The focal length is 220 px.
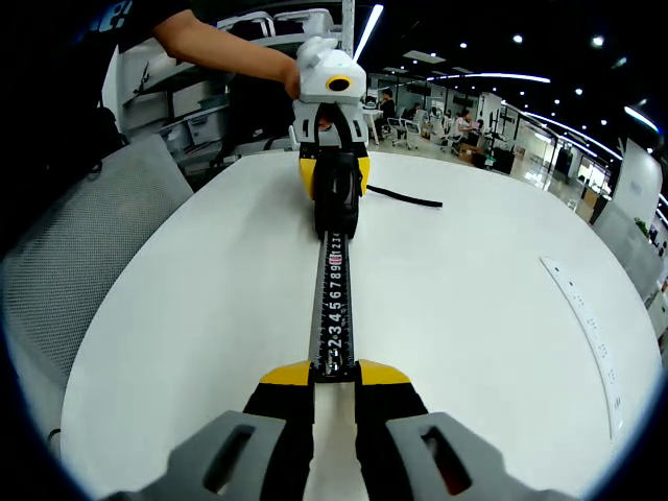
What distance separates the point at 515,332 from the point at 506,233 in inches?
7.67

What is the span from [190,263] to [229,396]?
0.154 metres

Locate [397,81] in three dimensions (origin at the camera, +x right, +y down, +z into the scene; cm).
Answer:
(149.3, -445.1, 410.6)

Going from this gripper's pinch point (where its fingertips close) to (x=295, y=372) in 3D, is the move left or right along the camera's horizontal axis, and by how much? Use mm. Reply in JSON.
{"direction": "left", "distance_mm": 23}

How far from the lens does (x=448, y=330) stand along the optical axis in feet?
0.504

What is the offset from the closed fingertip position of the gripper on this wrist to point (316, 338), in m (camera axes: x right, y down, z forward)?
(-0.017, -0.012, 0.005)

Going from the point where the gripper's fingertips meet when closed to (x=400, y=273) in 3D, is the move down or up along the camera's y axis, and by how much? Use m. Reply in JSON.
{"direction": "up", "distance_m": 0.047}

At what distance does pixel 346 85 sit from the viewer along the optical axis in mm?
198

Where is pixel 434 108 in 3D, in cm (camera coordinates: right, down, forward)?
(247.0, -384.0, 428.0)

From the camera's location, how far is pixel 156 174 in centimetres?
27.6

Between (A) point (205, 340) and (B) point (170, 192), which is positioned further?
(B) point (170, 192)

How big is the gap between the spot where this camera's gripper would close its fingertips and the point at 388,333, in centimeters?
4.4

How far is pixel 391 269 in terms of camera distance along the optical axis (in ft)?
0.672

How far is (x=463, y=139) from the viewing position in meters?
3.700

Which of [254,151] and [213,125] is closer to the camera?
[254,151]

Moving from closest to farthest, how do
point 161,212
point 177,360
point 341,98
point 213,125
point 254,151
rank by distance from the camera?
point 177,360 → point 341,98 → point 161,212 → point 254,151 → point 213,125

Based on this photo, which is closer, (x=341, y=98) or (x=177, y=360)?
(x=177, y=360)

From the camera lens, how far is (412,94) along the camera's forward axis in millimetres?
4213

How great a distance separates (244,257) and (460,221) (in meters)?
0.288

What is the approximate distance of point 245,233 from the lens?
0.805 feet

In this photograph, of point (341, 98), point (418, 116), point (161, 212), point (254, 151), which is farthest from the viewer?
point (418, 116)

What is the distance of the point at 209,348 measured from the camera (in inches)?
5.33

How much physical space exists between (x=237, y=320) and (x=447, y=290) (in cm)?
18.3

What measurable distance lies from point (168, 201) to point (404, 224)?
402 millimetres

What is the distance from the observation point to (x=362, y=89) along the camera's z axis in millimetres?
204

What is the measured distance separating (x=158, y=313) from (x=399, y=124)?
189.31 inches

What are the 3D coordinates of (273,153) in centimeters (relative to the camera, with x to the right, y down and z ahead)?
(-17.3, -28.3, 53.3)
